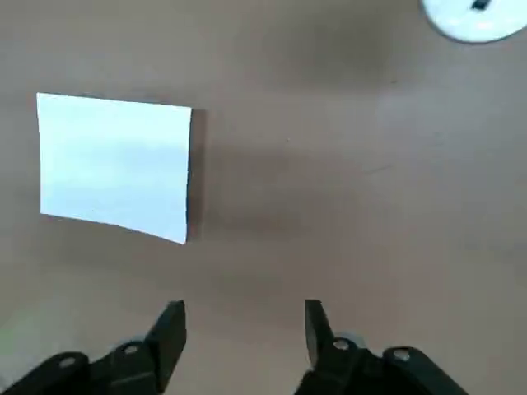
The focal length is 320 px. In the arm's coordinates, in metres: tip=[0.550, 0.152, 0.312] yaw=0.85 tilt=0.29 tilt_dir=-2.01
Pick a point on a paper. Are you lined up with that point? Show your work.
Paper: at (114, 156)
Spot straight below the gripper: (318, 196)
Error right in the picture ≈ -0.330 m
Error up in the picture ≈ 0.054 m
Picture right, in the arm's axes = (cos(yaw), sin(yaw)) = (cos(0.85), sin(0.85)) = (0.660, 0.751)
Picture up, in the arm's axes = (-sin(yaw), cos(yaw)) = (-0.751, 0.660)
Move = error right * picture right + error up * picture up = -0.330 * (0.660, 0.751) + 0.054 * (-0.751, 0.660) = (-0.258, -0.212) m
New position = tip + move = (0.550, 0.152) + (-0.258, -0.212) = (0.292, -0.060) m
Distance to move = sqrt((-0.258)^2 + (-0.212)^2) = 0.334 m
Lined up (within 0.02 m)? 0.334 >= 0.02, so no
